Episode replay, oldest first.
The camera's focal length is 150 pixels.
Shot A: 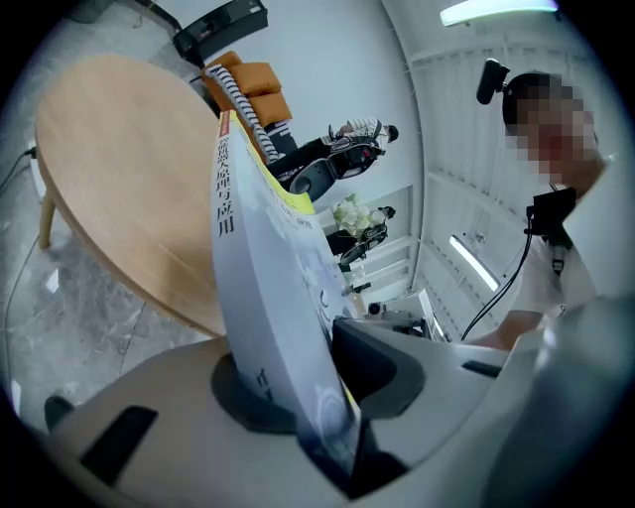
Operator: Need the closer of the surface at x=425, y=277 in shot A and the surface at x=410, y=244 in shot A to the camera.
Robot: surface at x=410, y=244 in shot A
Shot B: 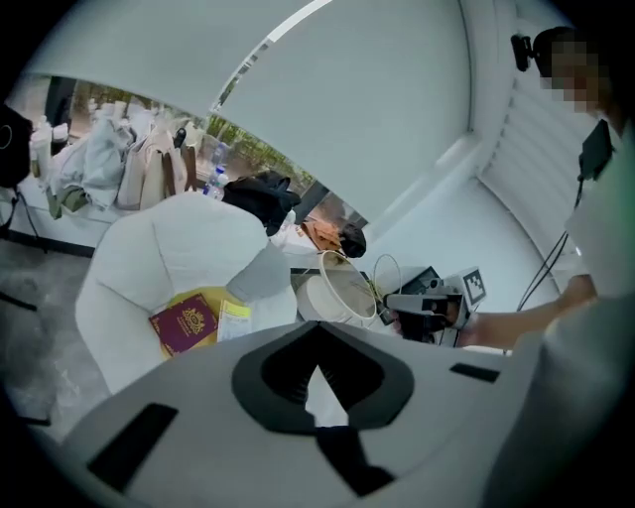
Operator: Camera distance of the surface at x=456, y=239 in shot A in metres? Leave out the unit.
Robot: 2.06
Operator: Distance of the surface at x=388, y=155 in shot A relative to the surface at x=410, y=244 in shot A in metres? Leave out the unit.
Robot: 2.64
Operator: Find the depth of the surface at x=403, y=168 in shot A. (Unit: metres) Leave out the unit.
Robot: 2.36
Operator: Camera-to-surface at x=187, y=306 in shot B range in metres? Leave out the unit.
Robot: 0.43
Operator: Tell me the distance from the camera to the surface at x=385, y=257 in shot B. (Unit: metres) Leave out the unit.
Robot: 2.41
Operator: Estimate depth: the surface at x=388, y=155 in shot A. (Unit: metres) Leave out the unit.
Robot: 2.15
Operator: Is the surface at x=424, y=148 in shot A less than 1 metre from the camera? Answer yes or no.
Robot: no
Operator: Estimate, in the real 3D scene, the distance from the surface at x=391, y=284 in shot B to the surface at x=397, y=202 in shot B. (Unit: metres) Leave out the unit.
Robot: 1.49
